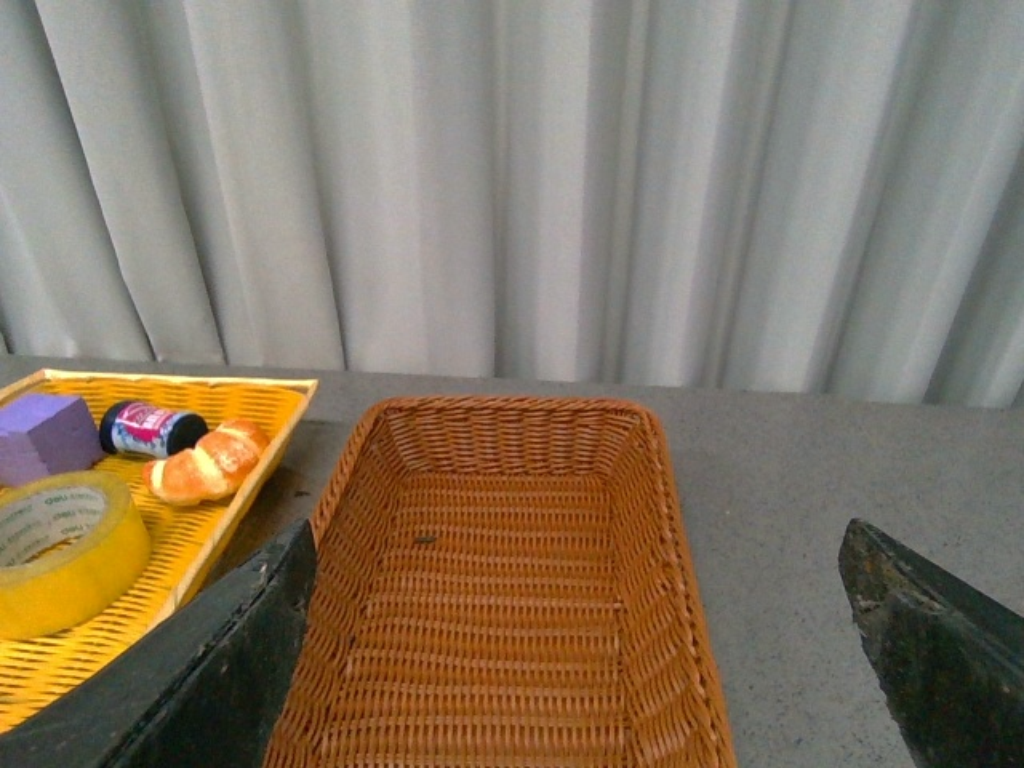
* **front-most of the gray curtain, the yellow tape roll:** the yellow tape roll
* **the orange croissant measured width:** 4.7 cm
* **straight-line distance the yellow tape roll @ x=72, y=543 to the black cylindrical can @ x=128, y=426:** 11.3 cm
